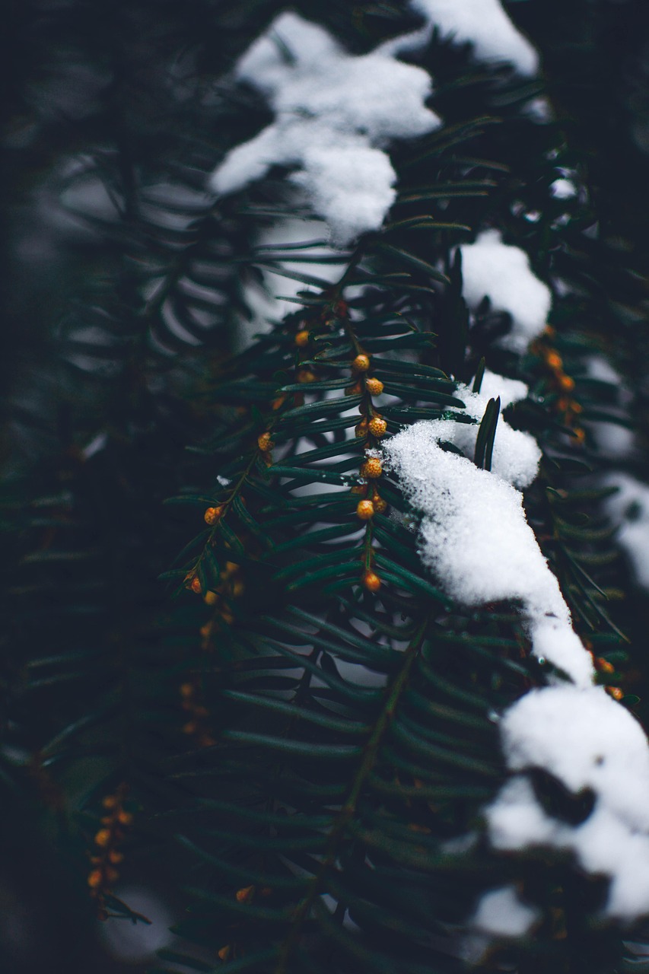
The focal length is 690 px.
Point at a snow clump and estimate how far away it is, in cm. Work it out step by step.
Location: (486, 525)
Edges: (434, 420), (580, 685)
Span in pixels = √((580 − 434)² + (685 − 420)²) = 303 px
True span ≈ 6.0 cm
Depth = focal length × true span / span in pixels = 690 × 6.0 / 303 = 13.7 cm
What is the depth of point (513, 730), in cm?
12.0
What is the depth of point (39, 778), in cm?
17.4
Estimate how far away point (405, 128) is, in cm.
18.3
